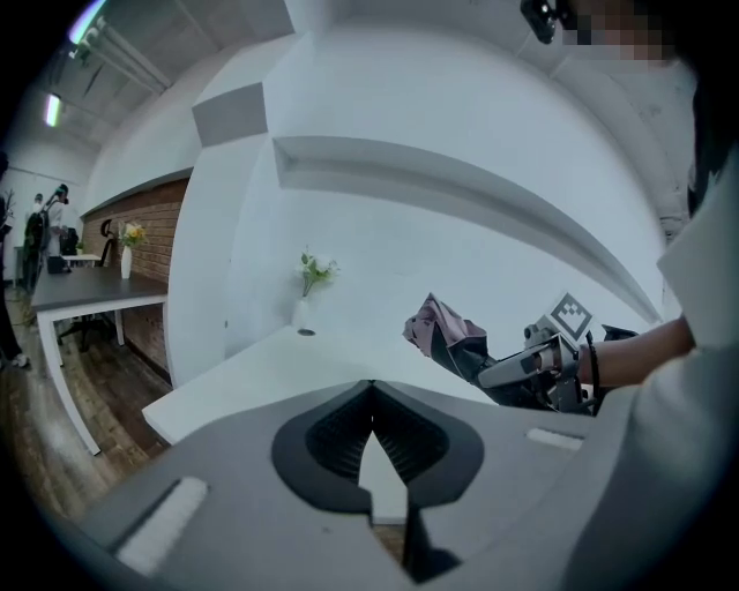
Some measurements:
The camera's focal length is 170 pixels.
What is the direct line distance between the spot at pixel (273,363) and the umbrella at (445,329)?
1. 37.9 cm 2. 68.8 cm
1
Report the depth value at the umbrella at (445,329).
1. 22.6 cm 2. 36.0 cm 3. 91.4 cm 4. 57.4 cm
1
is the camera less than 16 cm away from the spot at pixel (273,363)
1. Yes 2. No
2
